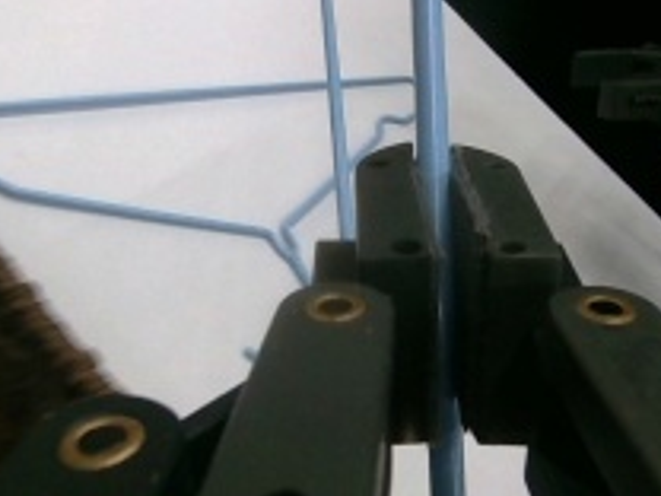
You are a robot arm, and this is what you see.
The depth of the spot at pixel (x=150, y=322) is 32.3cm.
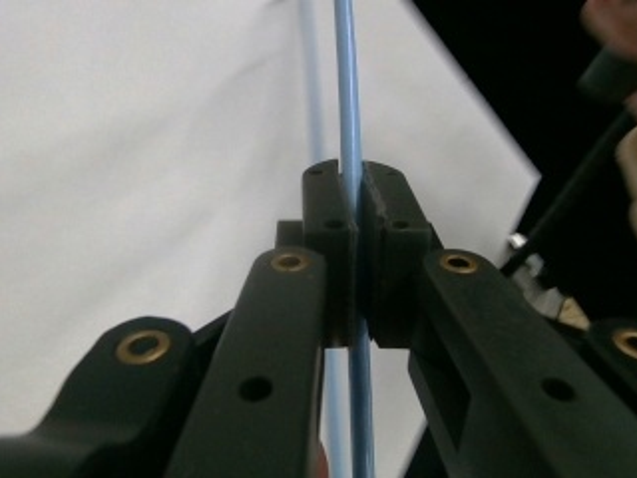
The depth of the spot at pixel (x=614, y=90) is 19.6cm.
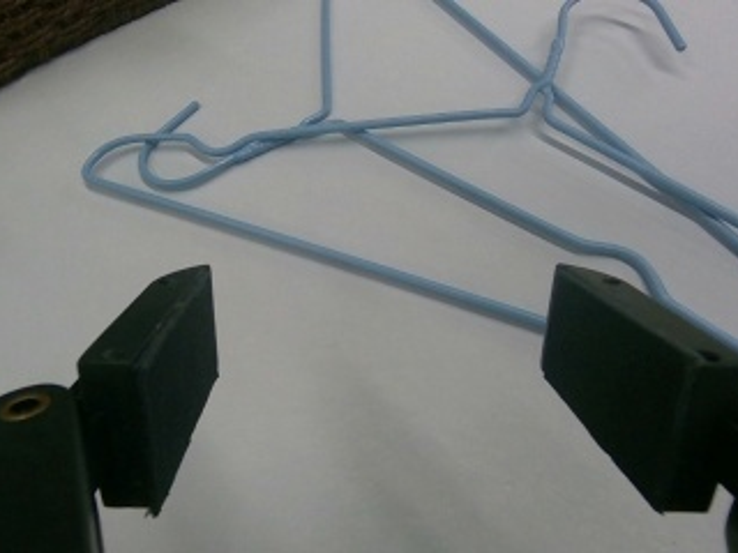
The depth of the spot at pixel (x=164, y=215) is 23.0cm.
